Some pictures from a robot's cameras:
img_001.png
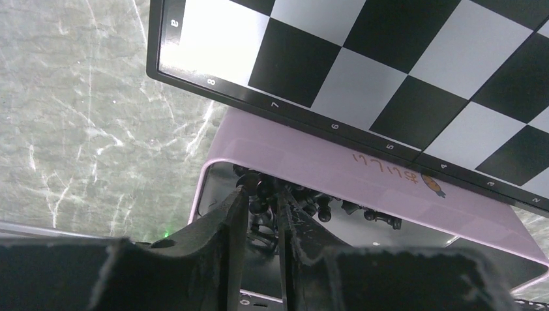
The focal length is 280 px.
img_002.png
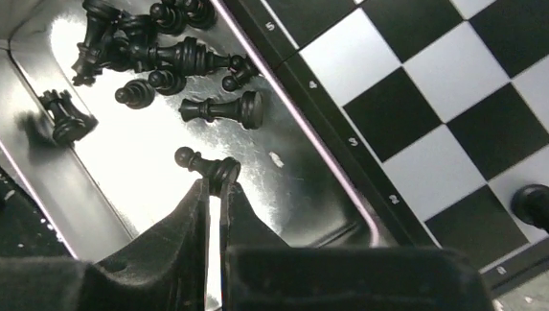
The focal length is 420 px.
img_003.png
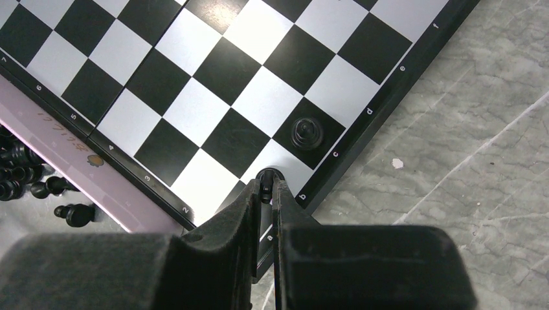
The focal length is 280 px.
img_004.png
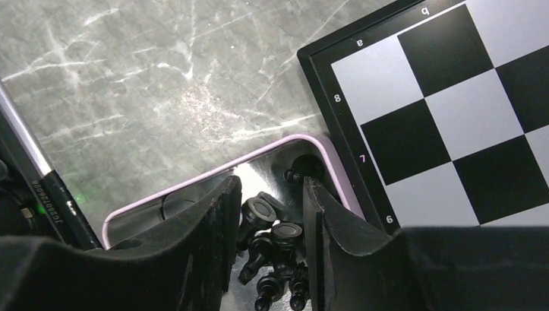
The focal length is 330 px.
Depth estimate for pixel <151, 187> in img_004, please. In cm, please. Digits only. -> 20.9
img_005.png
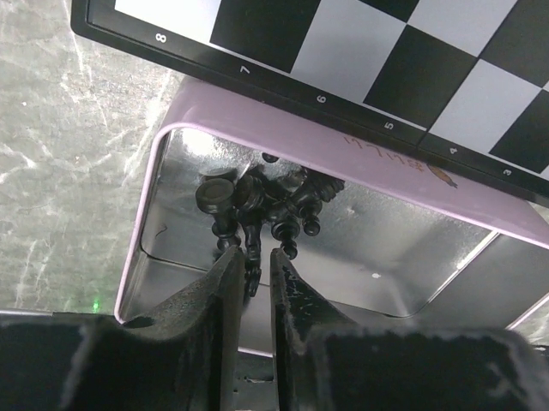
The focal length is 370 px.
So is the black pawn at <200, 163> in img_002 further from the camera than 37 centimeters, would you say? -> no
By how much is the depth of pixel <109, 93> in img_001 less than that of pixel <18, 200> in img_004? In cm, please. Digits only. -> 5.8
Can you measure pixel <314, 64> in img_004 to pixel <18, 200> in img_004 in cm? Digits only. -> 20.6
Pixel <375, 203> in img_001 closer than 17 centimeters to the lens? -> yes
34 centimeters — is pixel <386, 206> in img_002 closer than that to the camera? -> yes
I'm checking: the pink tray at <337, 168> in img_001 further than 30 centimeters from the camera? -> no
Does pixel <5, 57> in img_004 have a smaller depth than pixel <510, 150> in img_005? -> no
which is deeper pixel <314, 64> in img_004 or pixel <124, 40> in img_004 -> pixel <124, 40> in img_004
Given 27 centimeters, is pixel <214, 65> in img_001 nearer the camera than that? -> yes
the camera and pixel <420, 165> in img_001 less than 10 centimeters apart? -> no
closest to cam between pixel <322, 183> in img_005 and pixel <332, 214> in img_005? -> pixel <322, 183> in img_005
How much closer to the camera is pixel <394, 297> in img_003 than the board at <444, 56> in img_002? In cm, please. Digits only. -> 15.7
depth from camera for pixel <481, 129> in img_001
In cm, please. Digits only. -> 13.5
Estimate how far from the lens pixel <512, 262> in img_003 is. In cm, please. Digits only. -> 17.0
